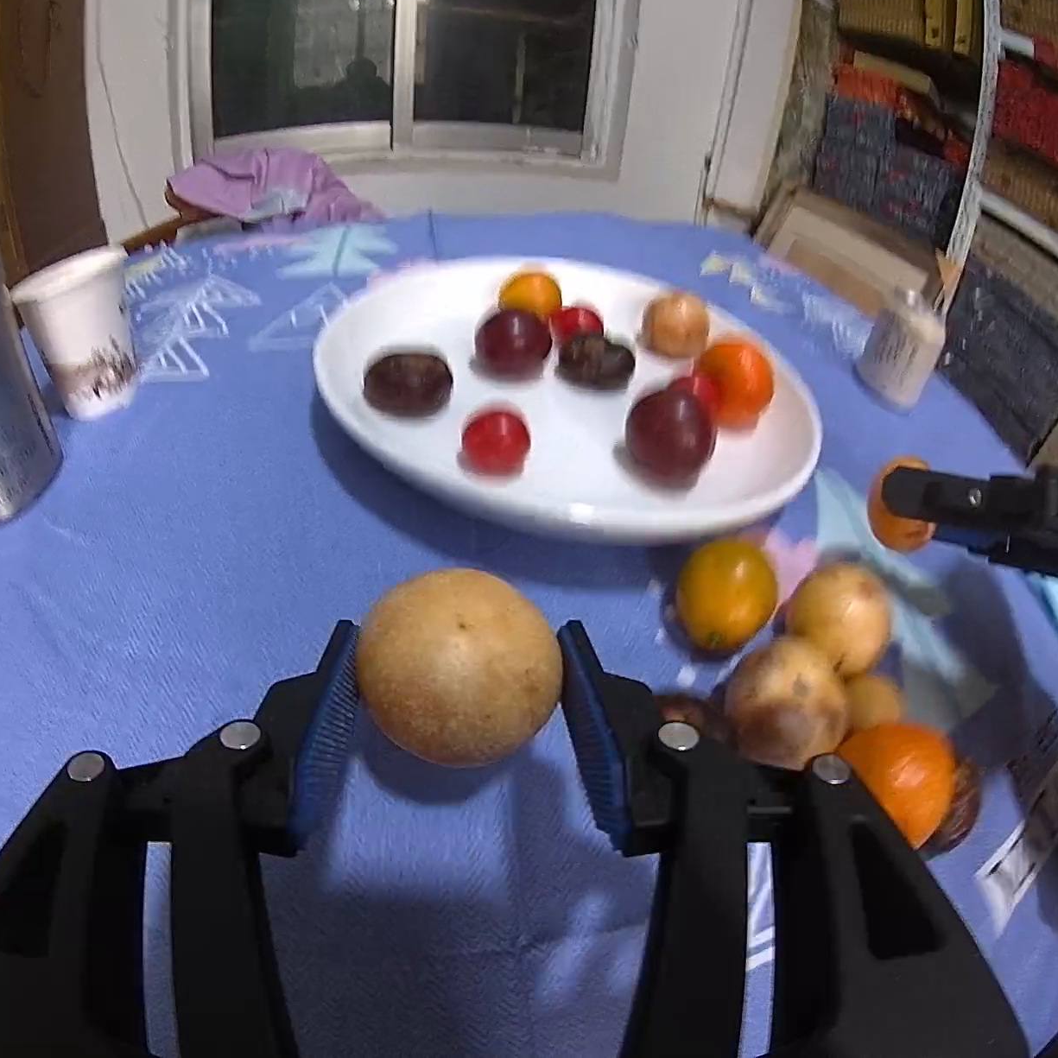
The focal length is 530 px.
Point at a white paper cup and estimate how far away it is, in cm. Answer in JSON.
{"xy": [82, 333], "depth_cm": 22.1}
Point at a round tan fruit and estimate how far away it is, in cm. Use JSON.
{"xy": [459, 681], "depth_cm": 9.7}
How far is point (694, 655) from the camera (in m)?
0.169
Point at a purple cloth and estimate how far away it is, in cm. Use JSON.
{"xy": [268, 186], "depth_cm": 87.2}
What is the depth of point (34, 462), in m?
0.200
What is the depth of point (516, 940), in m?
0.103
